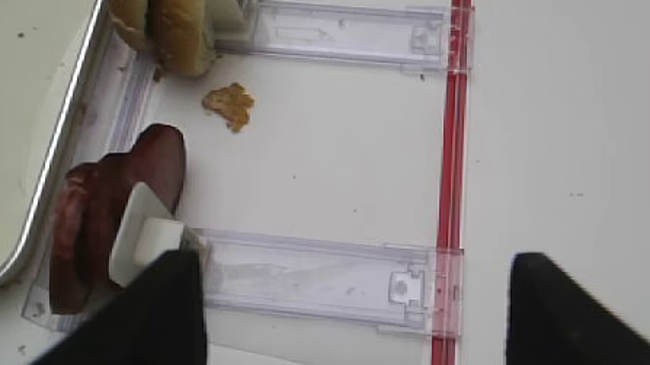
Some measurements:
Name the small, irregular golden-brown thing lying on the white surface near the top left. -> A crumb of food
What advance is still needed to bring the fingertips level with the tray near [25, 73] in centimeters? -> 25.1 centimeters.
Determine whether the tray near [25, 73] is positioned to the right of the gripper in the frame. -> No.
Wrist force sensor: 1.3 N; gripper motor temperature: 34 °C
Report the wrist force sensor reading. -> The wrist force sensor reads 1.3 N.
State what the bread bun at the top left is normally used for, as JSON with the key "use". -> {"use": "eating, often as part of a sandwich"}
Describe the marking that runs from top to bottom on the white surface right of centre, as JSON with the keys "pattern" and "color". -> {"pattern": "parallel stripes", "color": "red"}
